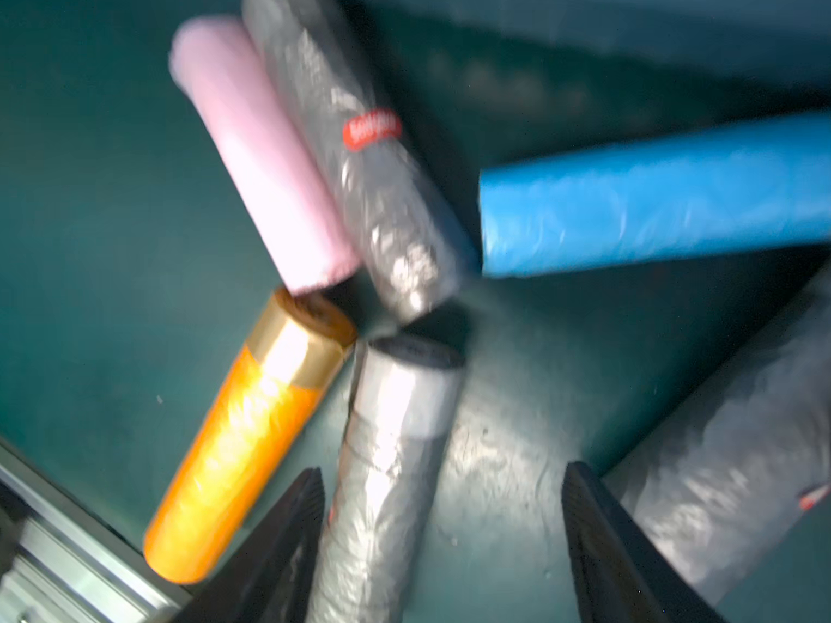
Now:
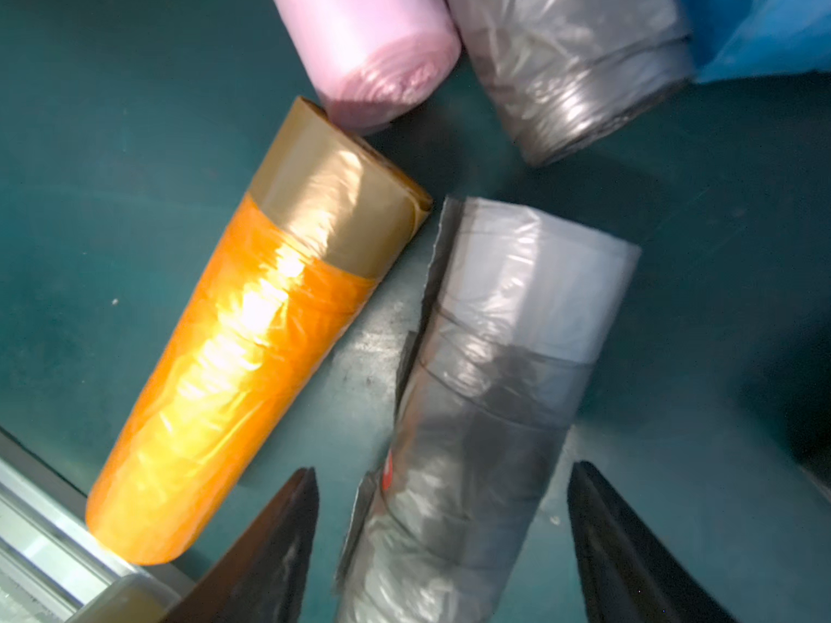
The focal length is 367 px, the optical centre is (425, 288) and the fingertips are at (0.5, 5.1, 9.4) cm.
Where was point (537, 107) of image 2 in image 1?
[398, 299]
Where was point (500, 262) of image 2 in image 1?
[381, 386]
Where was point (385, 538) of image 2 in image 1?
[328, 551]
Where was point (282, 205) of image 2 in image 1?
[266, 356]
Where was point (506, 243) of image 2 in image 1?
[383, 375]
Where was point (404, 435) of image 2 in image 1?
[339, 485]
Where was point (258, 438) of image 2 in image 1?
[254, 494]
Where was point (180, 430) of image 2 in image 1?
[206, 488]
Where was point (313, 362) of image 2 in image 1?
[287, 442]
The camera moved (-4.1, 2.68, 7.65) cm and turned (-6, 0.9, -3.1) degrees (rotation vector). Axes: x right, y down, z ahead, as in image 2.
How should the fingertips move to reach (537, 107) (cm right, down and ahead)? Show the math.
Match in image 1: (398, 299)
Lens distortion: small, but non-square pixels can throw off triangulation
Depth by eye ≈ 8.4 cm
Right of the camera ≈ 2.6 cm
Down from the camera ≈ -3.9 cm
Offset = (right, down, depth) − fingertips = (2.6, -3.9, 8.4) − (0.5, 5.1, 9.4) = (2.1, -9.0, -1.0) cm
If I closed now, would that point be between the fingertips? no
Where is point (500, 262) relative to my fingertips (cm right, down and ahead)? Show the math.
Match in image 1: (381, 386)
Lens distortion: small
Corrected for the turn = (381, 386) rotated by (6, -0.9, 3.1) degrees = (372, 343)
Disparity in x = 372 − 500 = -128 px
Pixels from centre = 372 − 425 = -53 px
Depth = (focal length × move right − pixels from centre × move ahead) ÷ disparity = (367 × (-4.1) − (-53) × 7.65) ÷ (-128) = (-1504.7 − (-405.45)) ÷ (-128) = -1099.25 ÷ (-128) = 8.6 cm
Right of the camera = (x − centre x) × depth ÷ focal length = (500 − 425) × 8.6 ÷ 367 = 1.8 cm
Down from the camera = (y − centre y) × depth ÷ focal length = (262 − 288) × 8.6 ÷ 367 = -0.6 cm
Offset = (right, down, depth) − fingertips = (1.8, -0.6, 8.6) − (0.5, 5.1, 9.4) = (1.3, -5.7, -0.8) cm
If I closed now, would that point be between the fingertips? no
